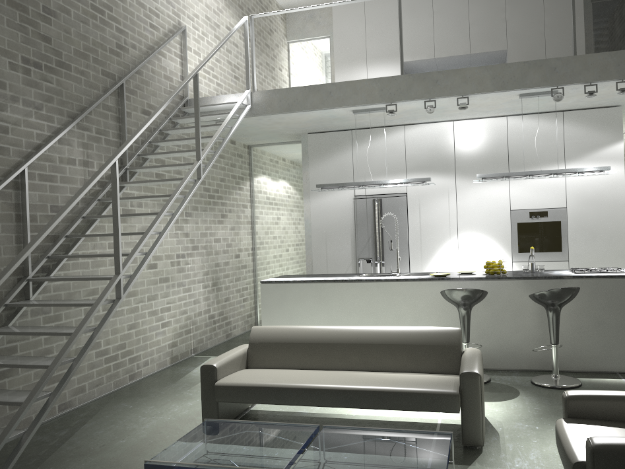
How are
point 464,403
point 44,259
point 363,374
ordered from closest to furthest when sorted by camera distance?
point 464,403, point 363,374, point 44,259

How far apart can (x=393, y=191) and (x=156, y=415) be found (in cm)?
466

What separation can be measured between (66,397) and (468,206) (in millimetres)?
5487

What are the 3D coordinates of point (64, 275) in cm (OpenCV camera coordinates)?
(-223, 37, 525)

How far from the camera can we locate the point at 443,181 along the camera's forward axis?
26.6 feet

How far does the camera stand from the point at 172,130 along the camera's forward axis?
6780 mm

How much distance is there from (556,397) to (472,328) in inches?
49.2

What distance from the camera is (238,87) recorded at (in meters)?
9.29

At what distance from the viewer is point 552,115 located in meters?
7.73

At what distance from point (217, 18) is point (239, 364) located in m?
5.72

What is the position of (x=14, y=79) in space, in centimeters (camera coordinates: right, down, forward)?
(-243, -126, 476)

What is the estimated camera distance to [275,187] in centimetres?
949

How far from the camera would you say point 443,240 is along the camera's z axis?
813 cm

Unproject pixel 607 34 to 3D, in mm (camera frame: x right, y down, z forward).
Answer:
(5157, -3489, 10249)

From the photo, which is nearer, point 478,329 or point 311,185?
point 478,329

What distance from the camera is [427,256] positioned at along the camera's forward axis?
8.19 meters

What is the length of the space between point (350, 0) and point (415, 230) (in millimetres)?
3161

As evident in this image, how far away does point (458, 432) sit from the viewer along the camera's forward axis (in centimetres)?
431

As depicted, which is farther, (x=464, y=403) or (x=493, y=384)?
(x=493, y=384)

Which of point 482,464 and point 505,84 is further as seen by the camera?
point 505,84

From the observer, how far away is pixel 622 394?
327cm

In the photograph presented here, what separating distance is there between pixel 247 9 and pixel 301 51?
2170 mm

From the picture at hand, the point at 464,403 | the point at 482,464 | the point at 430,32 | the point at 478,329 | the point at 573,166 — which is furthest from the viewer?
the point at 430,32
